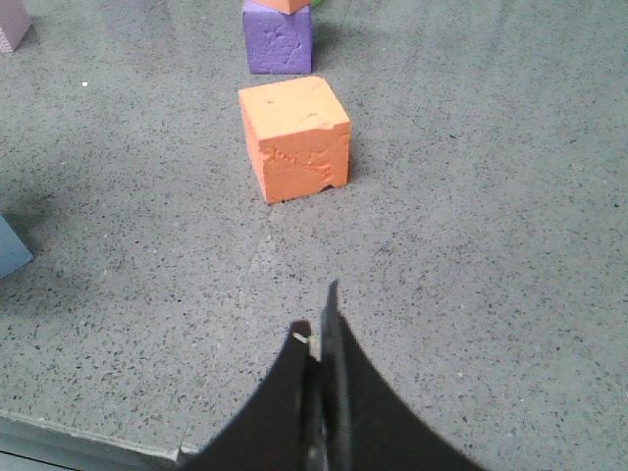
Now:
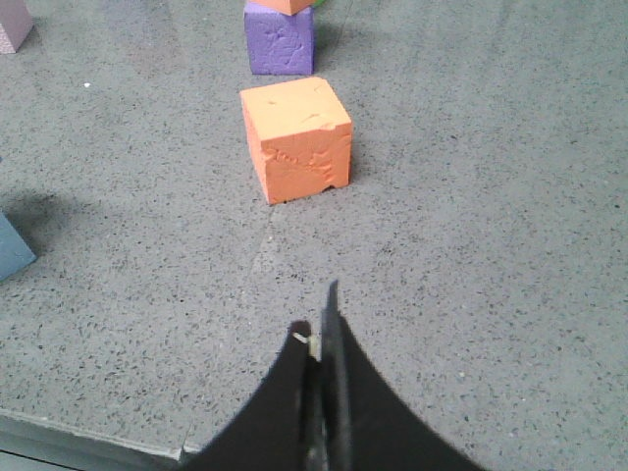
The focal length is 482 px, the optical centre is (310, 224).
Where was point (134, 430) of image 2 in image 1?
[131, 430]
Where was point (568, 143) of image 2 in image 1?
[567, 143]
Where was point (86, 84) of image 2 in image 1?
[84, 83]
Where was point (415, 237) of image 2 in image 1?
[414, 237]
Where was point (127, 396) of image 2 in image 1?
[124, 397]
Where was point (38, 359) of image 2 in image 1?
[35, 359]
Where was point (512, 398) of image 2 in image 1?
[511, 399]
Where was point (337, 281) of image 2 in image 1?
[336, 280]
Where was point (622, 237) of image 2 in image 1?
[621, 237]
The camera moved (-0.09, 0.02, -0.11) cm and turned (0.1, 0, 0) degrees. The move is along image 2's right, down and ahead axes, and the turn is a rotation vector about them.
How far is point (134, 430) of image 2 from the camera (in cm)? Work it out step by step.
Same point in image 1: (131, 430)
Lens distortion: small
Without the rotation = (131, 430) rotated by (-0.1, 0, 0) degrees = (131, 431)
Shift in x = 131 − 134 = -3 px, too small to triangulate
Depth ≈ 24.8 cm
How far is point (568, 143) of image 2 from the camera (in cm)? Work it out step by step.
Same point in image 1: (567, 143)
Lens distortion: small
Without the rotation = (567, 143) rotated by (-0.1, 0, 0) degrees = (567, 144)
Shift in x = 567 − 568 = -1 px, too small to triangulate
Depth ≈ 39.0 cm
